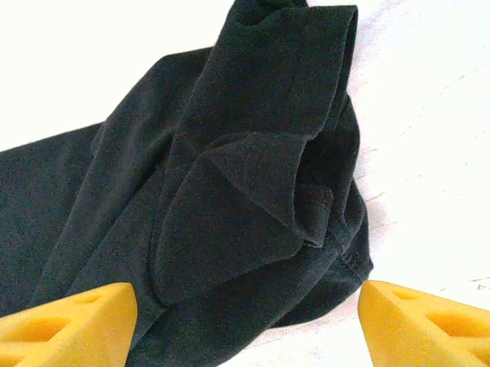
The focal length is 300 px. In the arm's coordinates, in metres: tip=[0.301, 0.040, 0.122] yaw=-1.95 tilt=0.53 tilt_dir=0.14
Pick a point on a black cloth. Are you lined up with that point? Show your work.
Black cloth: pixel (211, 196)
Where the gripper would land: (277, 256)
Offset right in the picture ≈ -0.034 m
Offset up in the picture ≈ 0.028 m
Picture right, in the arm's axes = (cos(yaw), sin(yaw)) = (cos(-1.95), sin(-1.95)) = (-0.370, -0.929)
Picture up, in the arm's axes = (-sin(yaw), cos(yaw)) = (0.929, -0.370)
Move = offset right × picture right + offset up × picture up = -0.034 × (-0.370, -0.929) + 0.028 × (0.929, -0.370) = (0.039, 0.021) m
Target = tip + move = (0.301, 0.040) + (0.039, 0.021) = (0.340, 0.061) m
Length of the move = √(0.039² + 0.021²) = 0.044 m
Lined up (within 0.02 m)? 0.044 ≥ 0.02, so no
